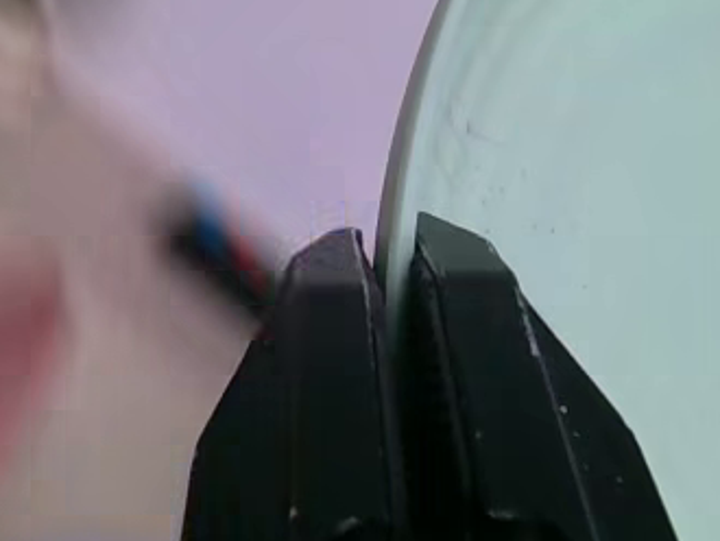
* **sensor-to-green plate at x=705, y=201 distance (centimetres):** 13.8
* **lens-to-point at x=389, y=210 distance (centimetres):** 9.2
* **distance from the green plate at x=705, y=201 to the point at x=406, y=166 (centimetres):** 6.5
* **distance from camera to the point at x=315, y=278 (centimetres):** 8.0
